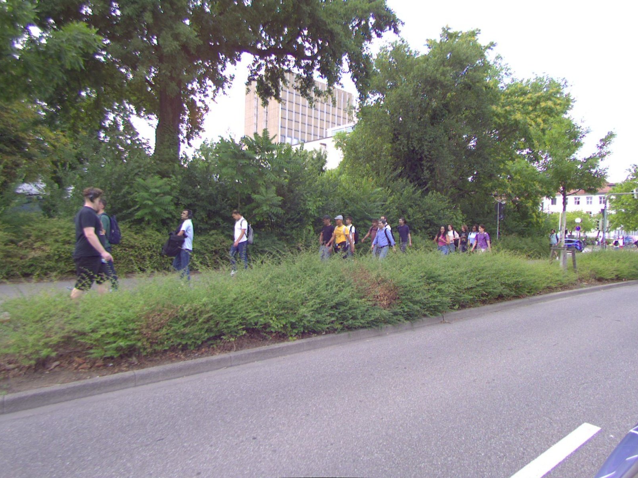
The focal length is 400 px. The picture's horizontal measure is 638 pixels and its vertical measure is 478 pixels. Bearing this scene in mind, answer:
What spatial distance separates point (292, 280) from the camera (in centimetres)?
629

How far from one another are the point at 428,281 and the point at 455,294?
0.68m

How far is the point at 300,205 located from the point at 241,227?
10.3ft

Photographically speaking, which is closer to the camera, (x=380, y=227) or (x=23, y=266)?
(x=23, y=266)

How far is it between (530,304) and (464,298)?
2.27 meters

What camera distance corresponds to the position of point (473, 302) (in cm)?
789

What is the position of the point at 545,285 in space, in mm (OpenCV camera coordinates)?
(5696, 1127, 9897)

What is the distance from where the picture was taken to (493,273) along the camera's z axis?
798cm

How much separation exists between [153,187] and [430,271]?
694 centimetres

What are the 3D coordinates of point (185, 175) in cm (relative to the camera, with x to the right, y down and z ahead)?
(-415, -190, 1239)

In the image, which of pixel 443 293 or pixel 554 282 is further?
pixel 554 282

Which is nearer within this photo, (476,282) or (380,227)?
(476,282)

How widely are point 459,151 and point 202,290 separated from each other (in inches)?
727

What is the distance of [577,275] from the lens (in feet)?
36.8

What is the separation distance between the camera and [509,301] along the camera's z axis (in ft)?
27.3

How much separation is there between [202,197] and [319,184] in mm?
5474

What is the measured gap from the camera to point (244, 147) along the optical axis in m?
11.4

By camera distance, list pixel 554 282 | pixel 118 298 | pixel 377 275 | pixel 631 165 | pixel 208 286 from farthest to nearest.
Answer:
1. pixel 631 165
2. pixel 554 282
3. pixel 377 275
4. pixel 208 286
5. pixel 118 298

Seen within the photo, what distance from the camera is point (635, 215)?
148 ft

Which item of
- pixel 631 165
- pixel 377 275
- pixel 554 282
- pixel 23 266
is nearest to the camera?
pixel 377 275

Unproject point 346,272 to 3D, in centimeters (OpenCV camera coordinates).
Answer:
(45, 52, 648)

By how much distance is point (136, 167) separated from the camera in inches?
449

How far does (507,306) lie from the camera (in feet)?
27.0
